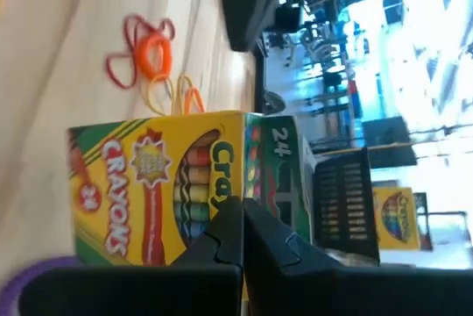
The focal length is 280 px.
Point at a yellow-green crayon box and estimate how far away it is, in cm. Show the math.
Pixel: (393, 198)
Endpoints: (393, 187), (399, 248)
Span in the image = √((399 - 393)² + (248 - 187)²) = 61 px
Physical span ≈ 7.2 cm
Distance = focal length · physical span / span in the image = 280 · 7.2 / 61 = 33.0 cm
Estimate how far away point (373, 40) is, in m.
3.944
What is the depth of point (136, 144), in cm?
13.4
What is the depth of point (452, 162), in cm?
329.0
